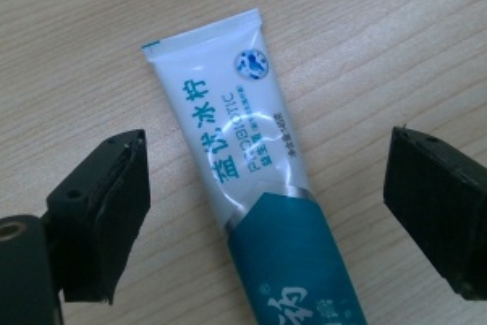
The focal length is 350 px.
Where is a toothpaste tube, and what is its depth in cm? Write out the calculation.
Pixel: (211, 62)
Edges: (211, 199), (303, 167)
Apparent span = √((303 - 211)² + (199 - 167)²) = 97 px
Actual span ≈ 3.3 cm
Depth = focal length · actual span / apparent span = 350 · 3.3 / 97 = 11.9 cm
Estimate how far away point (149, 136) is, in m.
0.14
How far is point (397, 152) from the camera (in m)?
0.09
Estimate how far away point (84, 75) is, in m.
0.14
